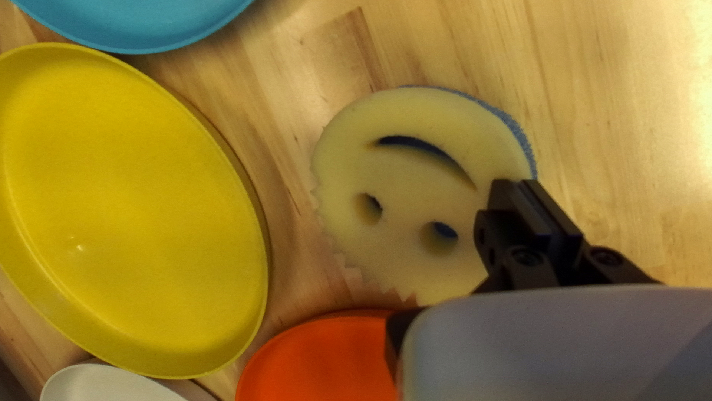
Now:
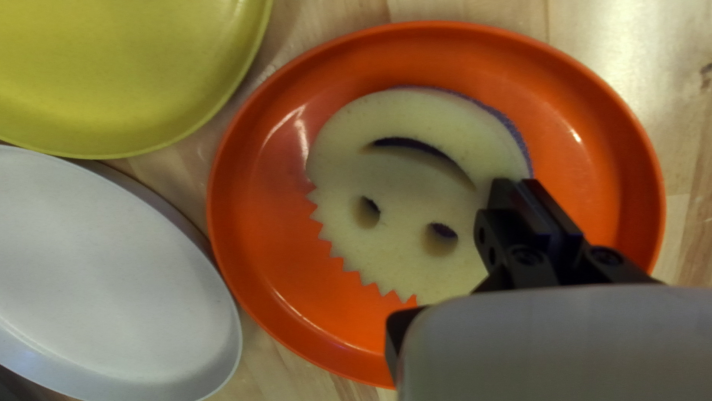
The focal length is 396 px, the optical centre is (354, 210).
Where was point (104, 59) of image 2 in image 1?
[171, 312]
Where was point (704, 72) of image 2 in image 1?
hidden
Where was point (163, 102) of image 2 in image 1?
[207, 337]
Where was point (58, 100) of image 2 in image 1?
[144, 333]
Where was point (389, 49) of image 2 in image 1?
[348, 317]
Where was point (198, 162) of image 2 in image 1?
[232, 372]
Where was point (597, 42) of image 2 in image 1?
hidden
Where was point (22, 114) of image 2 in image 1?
[122, 342]
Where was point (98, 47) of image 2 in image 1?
[168, 306]
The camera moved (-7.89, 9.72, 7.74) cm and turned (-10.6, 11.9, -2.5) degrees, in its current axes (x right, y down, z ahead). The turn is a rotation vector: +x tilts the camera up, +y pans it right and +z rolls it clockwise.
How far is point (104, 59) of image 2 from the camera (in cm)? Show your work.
Same point in image 1: (171, 312)
Lens distortion: small
With the camera's turn undone = (171, 312) rotated by (10.6, -11.9, 2.5) degrees = (63, 234)
Disparity in y = 234 - 59 = 175 px
Pixels from centre = 234 - 210 = 24 px
Depth = (focal length × move down - pixels from centre × move ahead) / disparity = (396 × 9.72 - 24 × 7.74) / 175 = (3849.12 - 185.76) / 175 = 3663.36 / 175 = 20.9 cm
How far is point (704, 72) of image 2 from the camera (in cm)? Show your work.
Same point in image 1: hidden, so can't triangulate
Depth ≈ 18.5 cm
